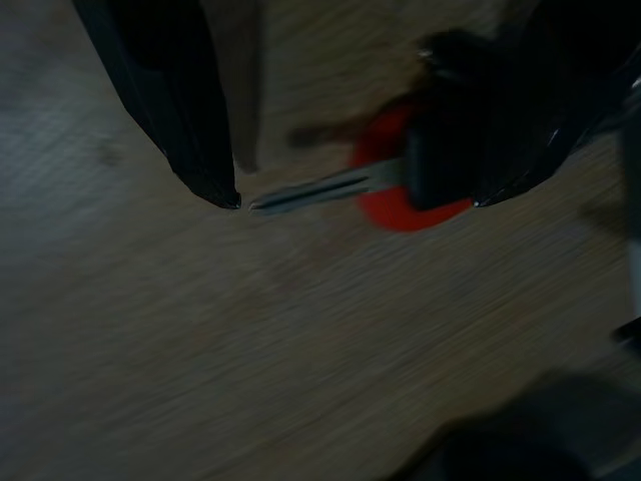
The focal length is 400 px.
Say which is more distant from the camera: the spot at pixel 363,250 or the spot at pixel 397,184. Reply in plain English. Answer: Of the spot at pixel 363,250 and the spot at pixel 397,184, the more remote from the camera is the spot at pixel 363,250.
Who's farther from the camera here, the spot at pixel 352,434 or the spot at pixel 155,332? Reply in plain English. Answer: Of the pair the spot at pixel 352,434 and the spot at pixel 155,332, the one farther out is the spot at pixel 352,434.
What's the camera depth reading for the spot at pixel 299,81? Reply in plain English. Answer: The spot at pixel 299,81 appears at a camera distance of 11.1 centimeters.
